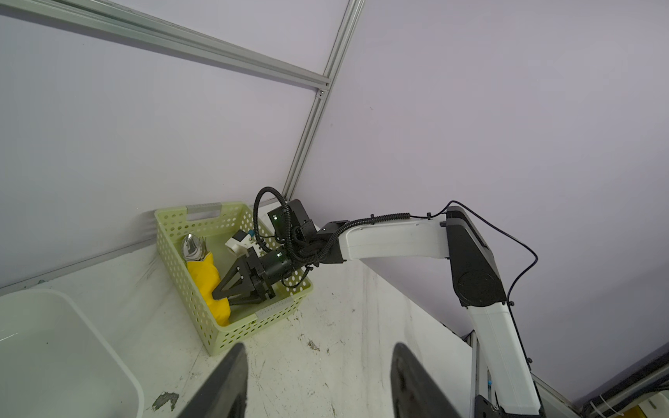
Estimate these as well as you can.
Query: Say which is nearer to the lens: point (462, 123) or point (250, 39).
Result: Point (250, 39)
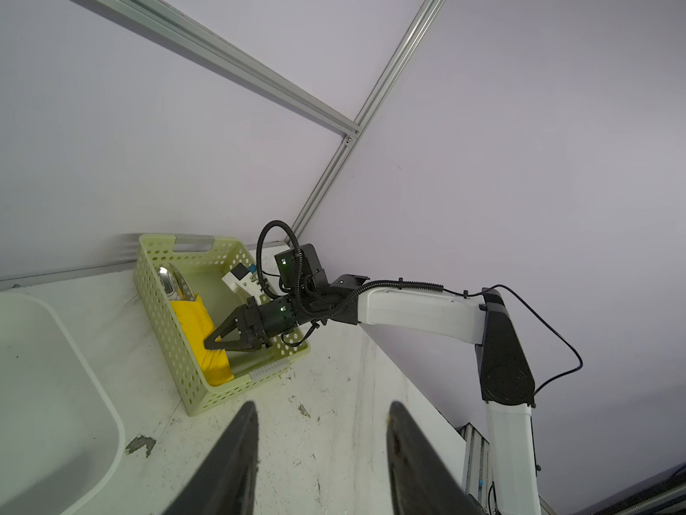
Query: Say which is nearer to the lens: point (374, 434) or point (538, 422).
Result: Point (374, 434)
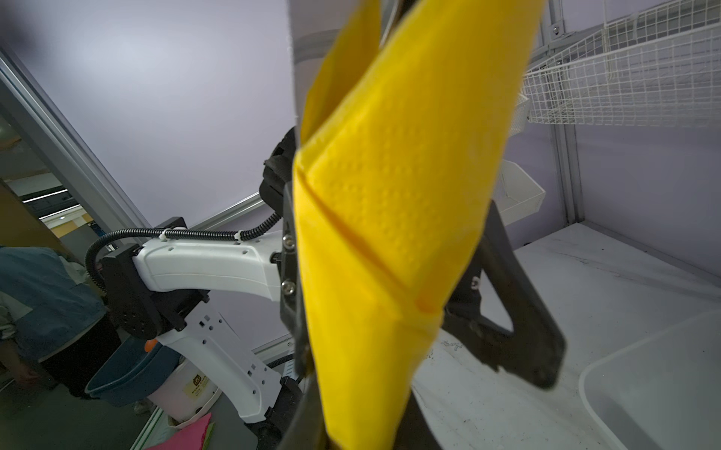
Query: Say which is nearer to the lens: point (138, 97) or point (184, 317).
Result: Point (184, 317)
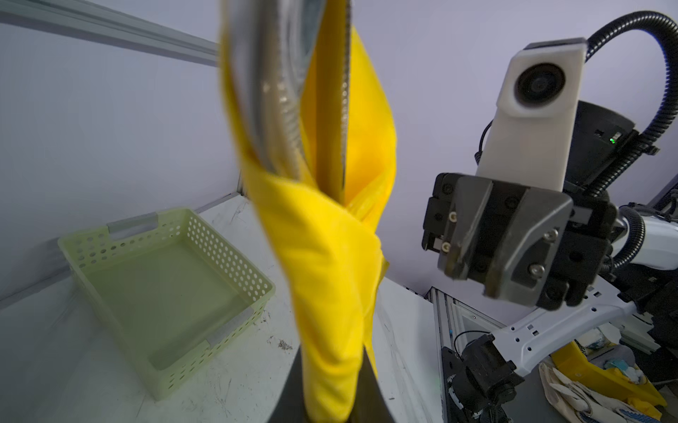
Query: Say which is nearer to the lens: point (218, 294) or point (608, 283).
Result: Point (608, 283)
